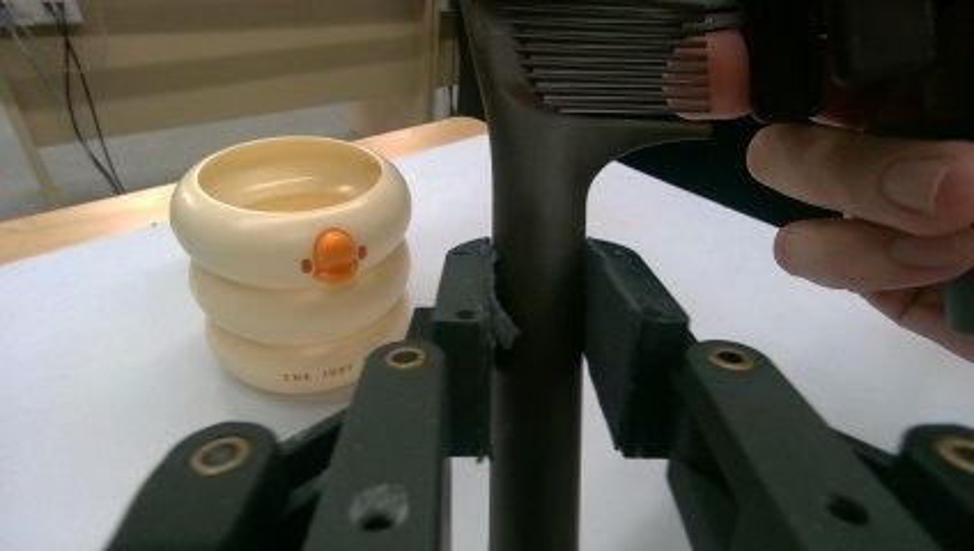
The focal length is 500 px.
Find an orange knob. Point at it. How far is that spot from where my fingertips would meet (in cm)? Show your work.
Where the fingertips would meet: at (531, 284), depth ≈ 11.2 cm
Orange knob: at (336, 253), depth ≈ 19.5 cm
Ahead = object depth - fingertip depth = 19.5 - 11.2 = 8.3 cm
Right of the fingertips ≈ -6.9 cm
Down from the fingertips ≈ -1.1 cm
Distance = √(ahead² + right² + down²) = √(8.3² + (-6.9)² + (-1.1)²) = 10.8 cm
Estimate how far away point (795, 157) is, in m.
0.127
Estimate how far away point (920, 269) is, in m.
0.113
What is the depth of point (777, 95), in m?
0.126
